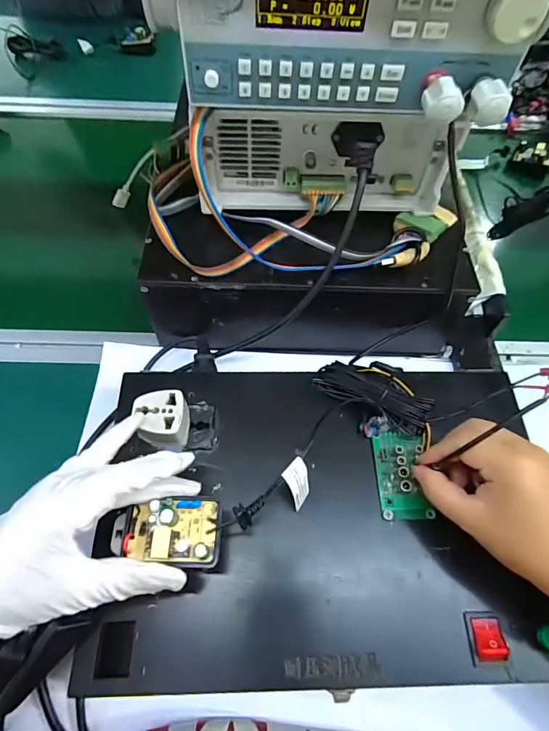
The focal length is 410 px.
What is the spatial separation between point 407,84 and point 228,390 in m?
0.258

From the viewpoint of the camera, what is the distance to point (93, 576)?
0.756 feet

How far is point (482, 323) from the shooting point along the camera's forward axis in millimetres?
461

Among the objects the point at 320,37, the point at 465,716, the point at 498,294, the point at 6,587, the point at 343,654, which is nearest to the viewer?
the point at 6,587

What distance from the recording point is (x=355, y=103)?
0.278 metres

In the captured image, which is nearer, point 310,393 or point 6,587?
point 6,587

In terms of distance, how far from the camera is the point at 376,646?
0.274 m

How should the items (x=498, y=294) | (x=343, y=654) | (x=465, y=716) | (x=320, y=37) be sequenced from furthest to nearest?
1. (x=498, y=294)
2. (x=465, y=716)
3. (x=343, y=654)
4. (x=320, y=37)

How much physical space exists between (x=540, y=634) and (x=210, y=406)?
11.09 inches

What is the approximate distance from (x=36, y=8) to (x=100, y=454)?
1.046m

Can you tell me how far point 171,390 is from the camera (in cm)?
32.2

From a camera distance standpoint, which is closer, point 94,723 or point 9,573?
point 9,573

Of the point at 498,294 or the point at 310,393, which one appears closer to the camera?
the point at 310,393

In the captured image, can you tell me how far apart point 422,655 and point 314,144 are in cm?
38.6

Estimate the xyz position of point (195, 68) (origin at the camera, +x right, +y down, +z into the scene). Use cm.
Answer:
(-4.9, -18.6, 25.9)

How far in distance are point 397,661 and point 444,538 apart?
8.8 cm

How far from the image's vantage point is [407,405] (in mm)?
328

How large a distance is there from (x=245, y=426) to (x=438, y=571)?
0.178m

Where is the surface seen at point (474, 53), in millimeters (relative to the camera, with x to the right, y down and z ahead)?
(123, -192, 254)

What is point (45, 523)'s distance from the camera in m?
0.222

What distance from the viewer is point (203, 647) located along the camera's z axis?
0.902 ft

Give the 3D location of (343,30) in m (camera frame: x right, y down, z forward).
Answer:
(0.041, -0.198, 0.244)

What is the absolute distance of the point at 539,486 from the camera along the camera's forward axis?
24.4cm
